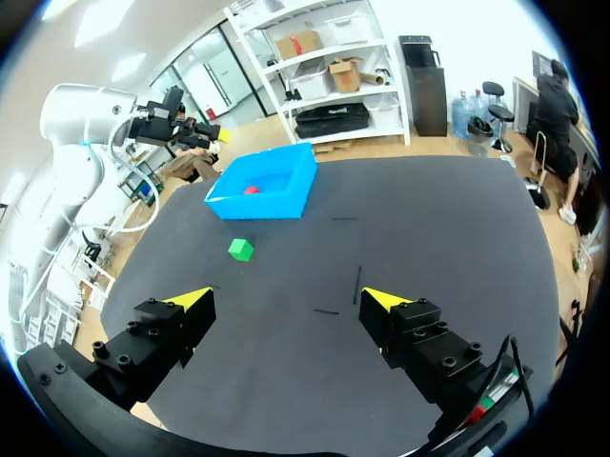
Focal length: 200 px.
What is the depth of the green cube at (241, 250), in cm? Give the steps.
True span ≈ 4.3 cm
Opposite edges: (232, 242), (250, 257)
Span in the image = √((250 - 232)² + (257 - 242)²) = 23 px
Depth = focal length · true span / span in the image = 200 · 4.3 / 23 = 37.4 cm
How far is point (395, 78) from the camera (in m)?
1.119
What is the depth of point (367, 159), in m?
0.430
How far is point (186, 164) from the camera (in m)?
1.630
